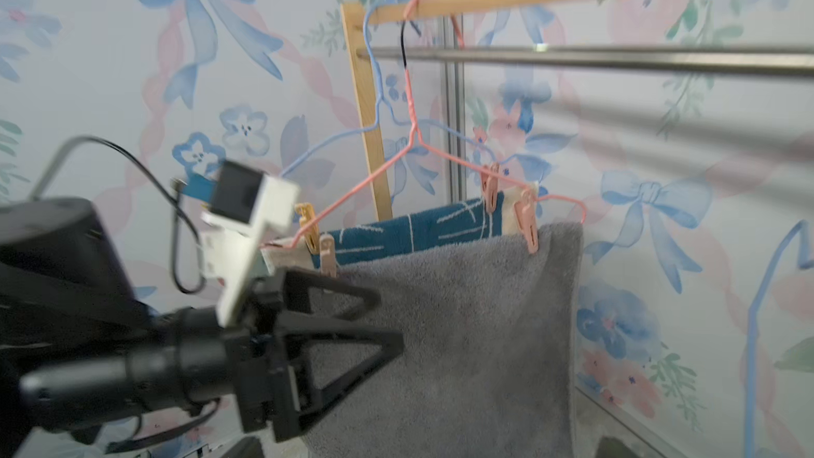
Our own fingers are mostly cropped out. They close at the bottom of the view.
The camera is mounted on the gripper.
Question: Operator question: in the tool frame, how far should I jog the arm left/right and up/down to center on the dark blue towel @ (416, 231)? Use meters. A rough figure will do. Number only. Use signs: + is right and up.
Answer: -0.03, -0.08

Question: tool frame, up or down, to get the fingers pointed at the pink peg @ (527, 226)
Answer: down

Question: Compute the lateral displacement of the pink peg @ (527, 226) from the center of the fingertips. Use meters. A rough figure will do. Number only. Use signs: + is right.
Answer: 0.10

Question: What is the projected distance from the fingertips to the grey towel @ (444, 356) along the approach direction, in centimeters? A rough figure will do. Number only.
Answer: 27

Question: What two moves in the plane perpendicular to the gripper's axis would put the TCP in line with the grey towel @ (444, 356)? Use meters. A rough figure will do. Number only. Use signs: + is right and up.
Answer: 0.01, -0.21

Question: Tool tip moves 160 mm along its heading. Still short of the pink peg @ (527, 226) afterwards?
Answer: Yes.

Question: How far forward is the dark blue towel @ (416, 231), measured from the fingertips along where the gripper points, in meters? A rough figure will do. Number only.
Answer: 0.34

